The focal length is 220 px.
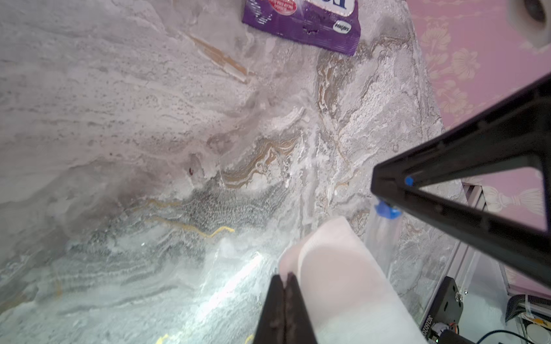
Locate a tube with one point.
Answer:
[381, 239]

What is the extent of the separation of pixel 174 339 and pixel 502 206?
620 millimetres

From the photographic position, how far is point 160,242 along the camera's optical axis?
15.4 cm

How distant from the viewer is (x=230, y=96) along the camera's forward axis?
177 mm

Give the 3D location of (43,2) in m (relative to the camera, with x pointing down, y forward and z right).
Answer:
(-0.089, 0.124, -0.130)

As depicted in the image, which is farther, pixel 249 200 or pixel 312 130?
pixel 312 130

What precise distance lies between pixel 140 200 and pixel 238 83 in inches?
4.27

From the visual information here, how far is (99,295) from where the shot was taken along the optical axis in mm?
139

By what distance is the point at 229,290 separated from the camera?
0.18 meters

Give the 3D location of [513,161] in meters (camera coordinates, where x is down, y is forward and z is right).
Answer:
(-0.004, 0.090, 0.102)

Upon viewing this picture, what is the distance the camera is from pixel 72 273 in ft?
0.43

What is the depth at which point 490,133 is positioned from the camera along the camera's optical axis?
0.08 m

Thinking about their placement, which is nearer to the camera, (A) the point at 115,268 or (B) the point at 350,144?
(A) the point at 115,268

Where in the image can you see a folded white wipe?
(340, 272)

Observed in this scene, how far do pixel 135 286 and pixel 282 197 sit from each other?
0.12m

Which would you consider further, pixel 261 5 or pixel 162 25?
pixel 261 5

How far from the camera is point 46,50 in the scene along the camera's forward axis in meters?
0.12

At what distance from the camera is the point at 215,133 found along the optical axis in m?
0.17

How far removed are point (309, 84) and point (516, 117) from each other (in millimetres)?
169
